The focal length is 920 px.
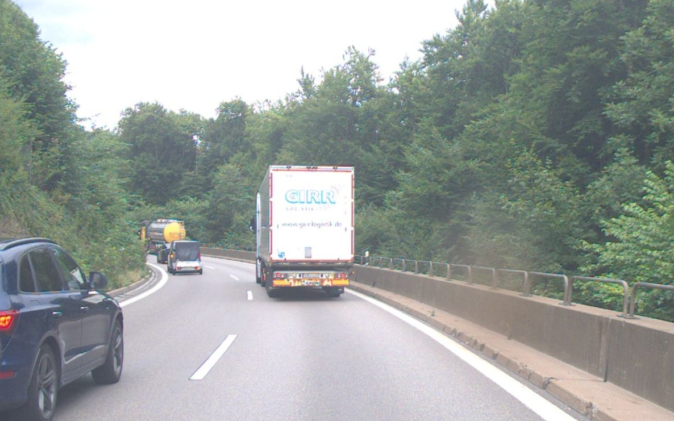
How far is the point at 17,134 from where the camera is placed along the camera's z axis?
25500mm

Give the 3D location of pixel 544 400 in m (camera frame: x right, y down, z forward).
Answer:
(2.15, 1.88, 9.35)

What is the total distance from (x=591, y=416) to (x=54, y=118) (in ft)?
81.1

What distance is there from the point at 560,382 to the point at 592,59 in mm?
25105

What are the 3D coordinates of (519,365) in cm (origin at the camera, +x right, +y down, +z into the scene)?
(238, 191, 1176)

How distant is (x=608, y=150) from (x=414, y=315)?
15.6 metres

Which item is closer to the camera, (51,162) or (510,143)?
(51,162)

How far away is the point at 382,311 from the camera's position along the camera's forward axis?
23.0 meters

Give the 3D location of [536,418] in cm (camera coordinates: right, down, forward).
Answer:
(186, 186, 844)

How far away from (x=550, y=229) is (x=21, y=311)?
24.9m

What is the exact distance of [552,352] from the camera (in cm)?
1274

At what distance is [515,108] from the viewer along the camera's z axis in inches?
1707

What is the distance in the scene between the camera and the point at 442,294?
22.5 metres

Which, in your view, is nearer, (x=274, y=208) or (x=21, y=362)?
(x=21, y=362)

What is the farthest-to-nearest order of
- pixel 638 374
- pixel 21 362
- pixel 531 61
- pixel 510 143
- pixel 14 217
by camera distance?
pixel 531 61 > pixel 510 143 > pixel 14 217 > pixel 638 374 > pixel 21 362

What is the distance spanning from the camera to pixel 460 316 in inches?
777

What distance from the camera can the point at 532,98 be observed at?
42.0 meters

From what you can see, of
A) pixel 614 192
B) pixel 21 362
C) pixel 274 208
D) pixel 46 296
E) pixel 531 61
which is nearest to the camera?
pixel 21 362

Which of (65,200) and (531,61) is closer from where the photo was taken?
(65,200)

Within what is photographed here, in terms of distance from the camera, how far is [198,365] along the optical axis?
1241 cm

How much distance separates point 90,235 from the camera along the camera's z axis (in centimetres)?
3313

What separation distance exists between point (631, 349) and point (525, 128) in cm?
3231

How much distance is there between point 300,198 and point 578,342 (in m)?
16.2
